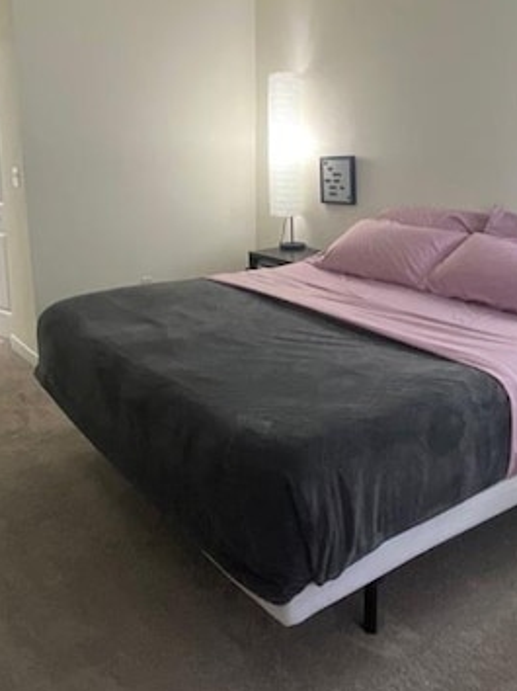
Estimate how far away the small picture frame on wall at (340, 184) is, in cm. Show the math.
Endpoints: (338, 155), (338, 207)
Physical size ~ 32.2 cm
Apparent size = 207 - 155 = 52 px
Focal length ~ 710 px
Distance from the camera = focal length * physical size / apparent size = 710 * 32.2 / 52 = 439.7 cm
